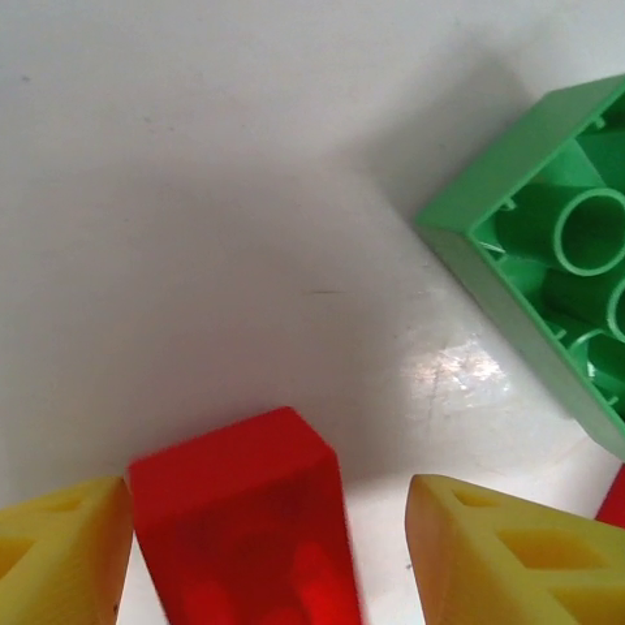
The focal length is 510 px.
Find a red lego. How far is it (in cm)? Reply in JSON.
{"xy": [240, 521], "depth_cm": 7.5}
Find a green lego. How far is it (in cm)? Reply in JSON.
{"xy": [572, 261], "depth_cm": 7.9}
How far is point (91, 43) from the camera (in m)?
0.081
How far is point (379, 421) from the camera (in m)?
0.104
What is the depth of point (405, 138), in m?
0.091
